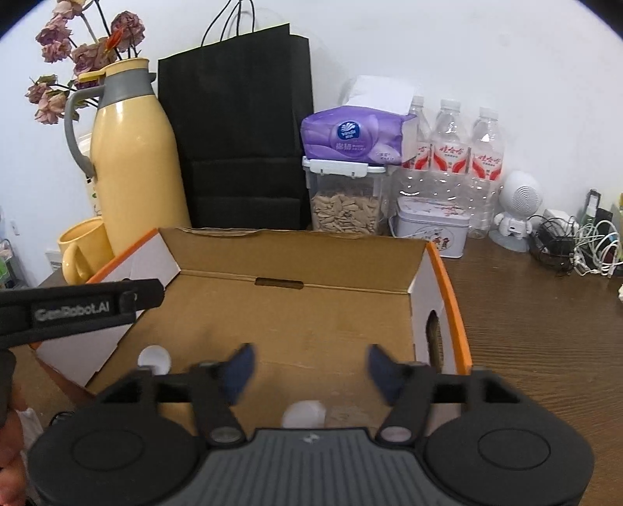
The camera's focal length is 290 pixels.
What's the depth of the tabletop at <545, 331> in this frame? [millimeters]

Approximately 252mm.

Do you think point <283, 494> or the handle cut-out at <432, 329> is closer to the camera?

Point <283, 494>.

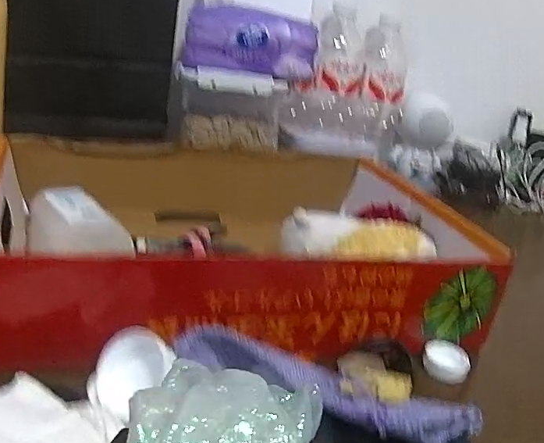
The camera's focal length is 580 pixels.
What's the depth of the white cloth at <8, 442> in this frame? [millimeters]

Approximately 212mm.

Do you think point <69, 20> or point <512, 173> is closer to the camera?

Point <69, 20>.

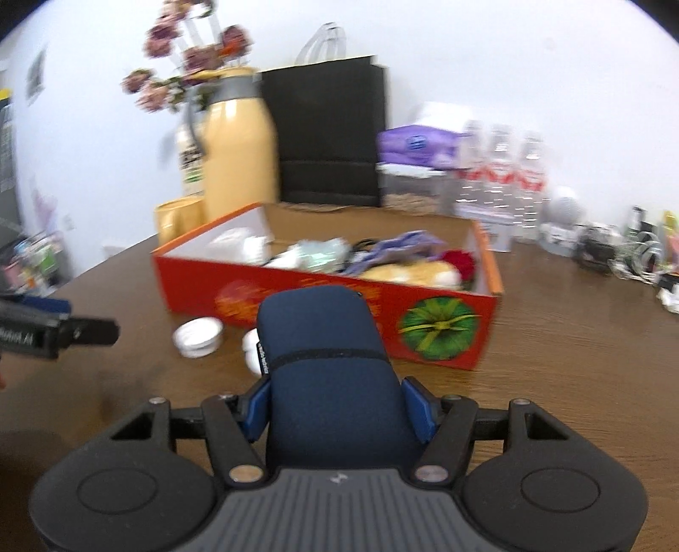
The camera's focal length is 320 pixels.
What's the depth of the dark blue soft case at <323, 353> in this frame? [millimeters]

Approximately 133mm.

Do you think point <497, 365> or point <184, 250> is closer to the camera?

Point <497, 365>.

